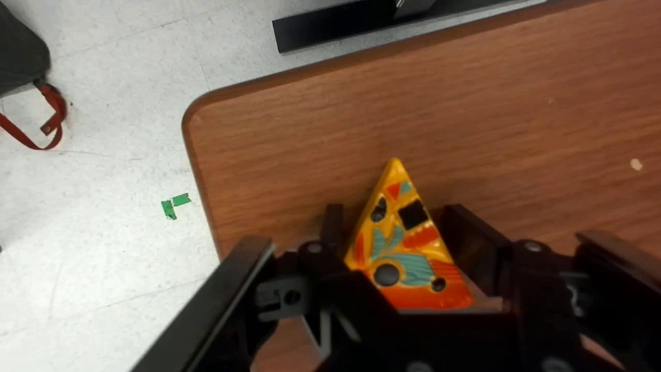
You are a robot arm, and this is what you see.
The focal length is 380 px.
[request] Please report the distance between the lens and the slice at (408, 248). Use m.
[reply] Around 0.155 m.
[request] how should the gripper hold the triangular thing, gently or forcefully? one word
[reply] gently
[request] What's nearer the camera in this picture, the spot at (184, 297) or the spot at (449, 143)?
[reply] The spot at (449, 143) is closest.
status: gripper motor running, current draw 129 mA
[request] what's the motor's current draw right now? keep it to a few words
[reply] 129 mA
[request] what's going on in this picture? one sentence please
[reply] a black gripper is holding or reaching around a colorful toy pizza slice over a wooden table, with a pale floor off to the side.
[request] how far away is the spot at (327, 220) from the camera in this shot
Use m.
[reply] Approximately 0.159 m.
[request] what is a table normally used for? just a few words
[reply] putting things on
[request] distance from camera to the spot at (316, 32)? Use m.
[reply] The depth is 0.876 m.
